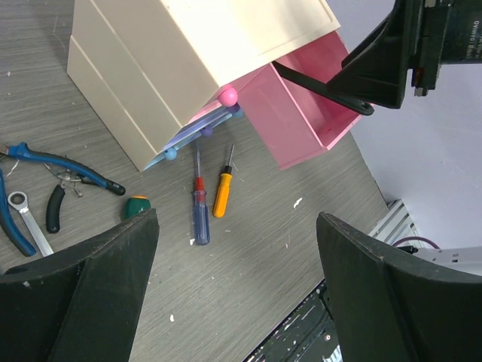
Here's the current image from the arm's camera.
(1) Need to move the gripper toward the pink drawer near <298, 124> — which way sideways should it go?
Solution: Right
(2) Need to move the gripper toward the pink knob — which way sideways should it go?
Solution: Left
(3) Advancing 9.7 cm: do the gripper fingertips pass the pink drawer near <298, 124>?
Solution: Nope
